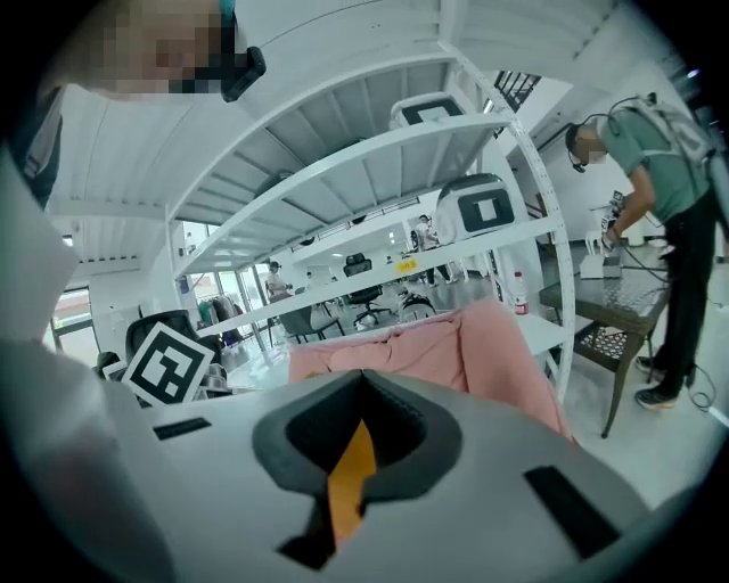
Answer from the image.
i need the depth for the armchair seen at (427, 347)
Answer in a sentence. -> From the lens, the armchair seen at (427, 347) is about 417 mm away.
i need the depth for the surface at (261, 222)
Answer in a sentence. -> From the lens, the surface at (261, 222) is about 745 mm away.
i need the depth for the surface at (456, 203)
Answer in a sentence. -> From the lens, the surface at (456, 203) is about 577 mm away.
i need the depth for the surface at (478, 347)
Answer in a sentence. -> From the lens, the surface at (478, 347) is about 361 mm away.
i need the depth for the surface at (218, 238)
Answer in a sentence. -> From the lens, the surface at (218, 238) is about 646 mm away.
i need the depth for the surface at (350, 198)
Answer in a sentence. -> From the lens, the surface at (350, 198) is about 866 mm away.
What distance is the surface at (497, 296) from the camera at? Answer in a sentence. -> The surface at (497, 296) has a depth from the camera of 963 mm.
